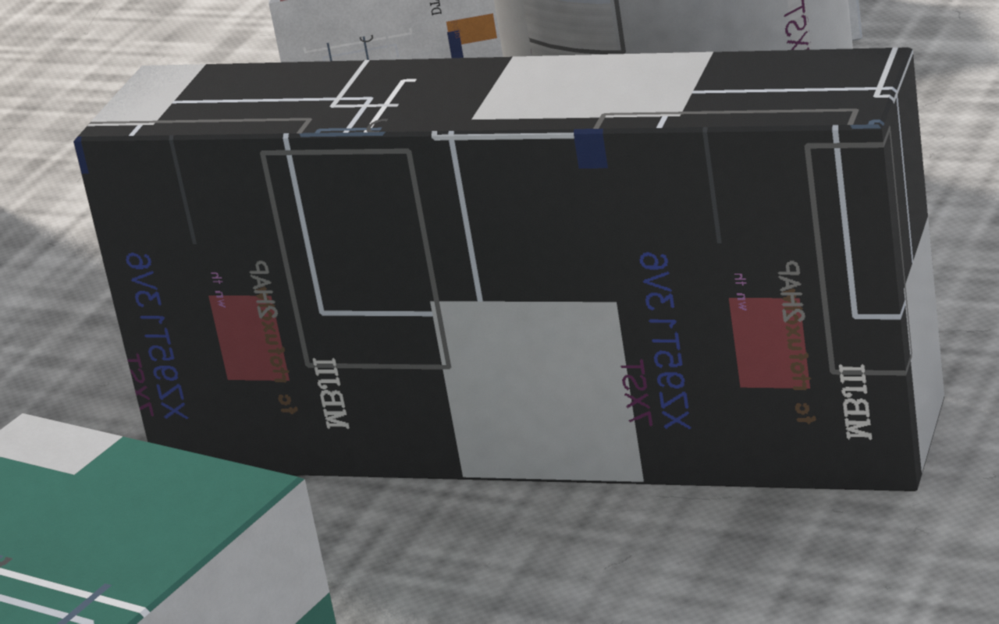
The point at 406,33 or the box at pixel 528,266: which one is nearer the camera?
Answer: box at pixel 528,266
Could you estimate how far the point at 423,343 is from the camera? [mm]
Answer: 631
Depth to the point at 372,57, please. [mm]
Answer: 817
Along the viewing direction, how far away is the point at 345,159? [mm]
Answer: 612
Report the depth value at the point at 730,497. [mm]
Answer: 624
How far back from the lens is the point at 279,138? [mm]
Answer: 614
